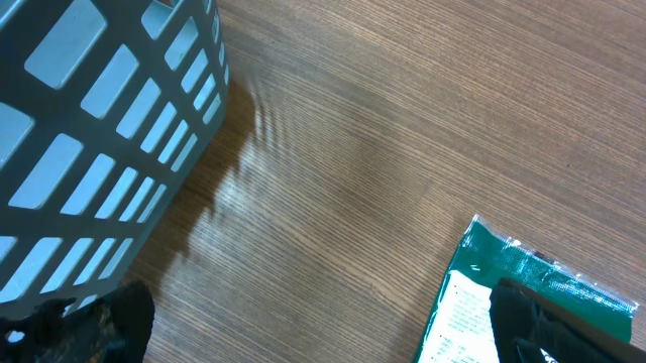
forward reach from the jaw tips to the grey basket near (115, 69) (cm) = 5.8
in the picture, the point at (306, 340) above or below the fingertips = below
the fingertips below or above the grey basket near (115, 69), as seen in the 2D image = below
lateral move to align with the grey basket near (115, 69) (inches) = left 3.1
